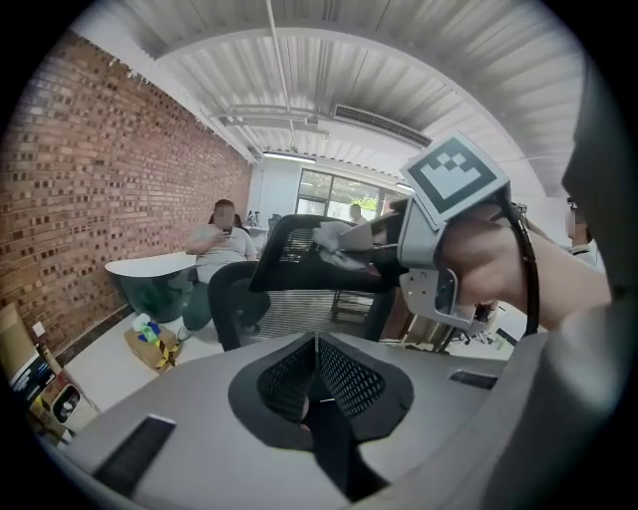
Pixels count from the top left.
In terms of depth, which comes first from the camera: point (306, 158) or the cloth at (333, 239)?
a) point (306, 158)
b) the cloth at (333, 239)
b
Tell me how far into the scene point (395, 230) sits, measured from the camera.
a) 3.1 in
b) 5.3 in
b
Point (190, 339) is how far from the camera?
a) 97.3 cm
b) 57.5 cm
a
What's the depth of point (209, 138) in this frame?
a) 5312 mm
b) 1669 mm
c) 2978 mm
b
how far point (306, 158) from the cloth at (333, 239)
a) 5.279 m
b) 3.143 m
b
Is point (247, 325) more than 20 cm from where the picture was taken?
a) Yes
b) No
a
